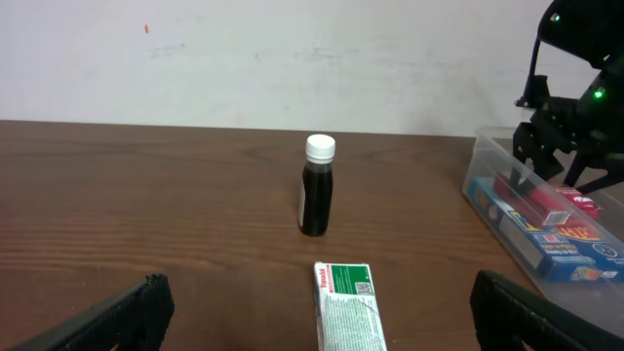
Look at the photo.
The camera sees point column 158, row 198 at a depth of 16.1 in.
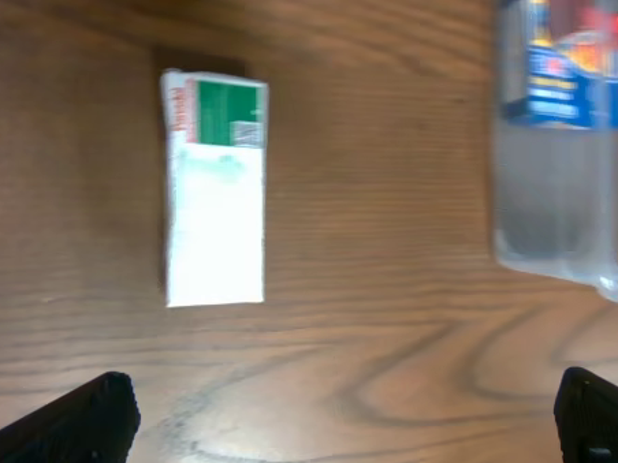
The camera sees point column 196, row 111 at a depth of 9.2 in.
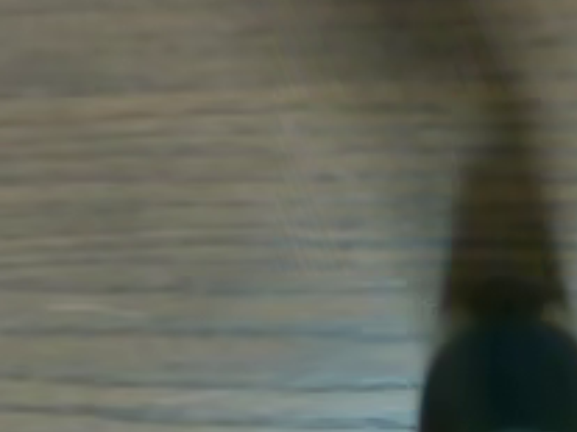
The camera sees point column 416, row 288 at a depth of 8.4 in.
